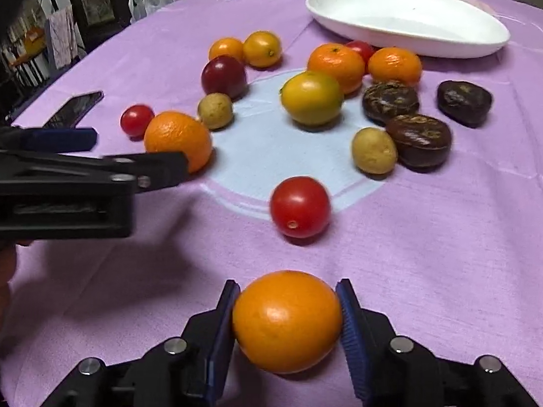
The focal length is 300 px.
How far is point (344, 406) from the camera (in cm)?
9.8
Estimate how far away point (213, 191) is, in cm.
17.6
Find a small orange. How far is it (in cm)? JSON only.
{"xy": [288, 321], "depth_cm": 8.6}
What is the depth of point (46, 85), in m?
1.51
